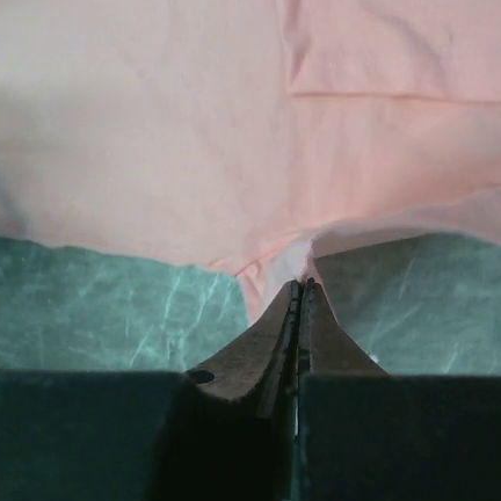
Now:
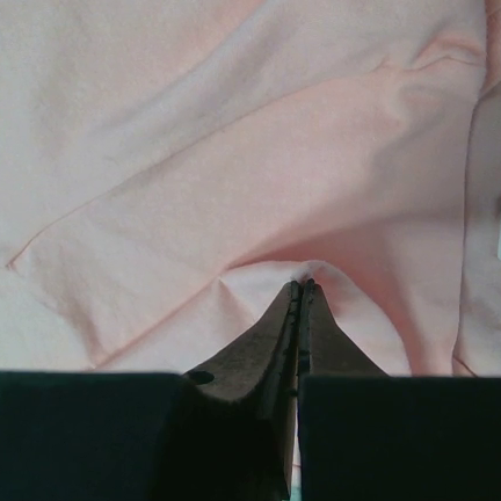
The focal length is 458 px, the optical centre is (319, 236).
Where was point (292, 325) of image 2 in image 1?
on the gripper
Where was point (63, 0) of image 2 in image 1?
out of view
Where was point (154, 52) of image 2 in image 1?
out of view
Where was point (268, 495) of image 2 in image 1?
on the gripper
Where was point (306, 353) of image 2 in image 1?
on the gripper
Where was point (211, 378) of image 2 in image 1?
on the gripper
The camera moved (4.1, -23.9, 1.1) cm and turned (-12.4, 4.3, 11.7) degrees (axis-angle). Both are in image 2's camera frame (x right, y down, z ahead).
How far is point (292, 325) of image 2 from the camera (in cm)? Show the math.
In image 1: it moves with the camera, so can't triangulate
Depth: about 10.6 cm
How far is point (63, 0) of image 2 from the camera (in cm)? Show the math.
In image 1: out of view, so can't triangulate
Depth: about 16.7 cm
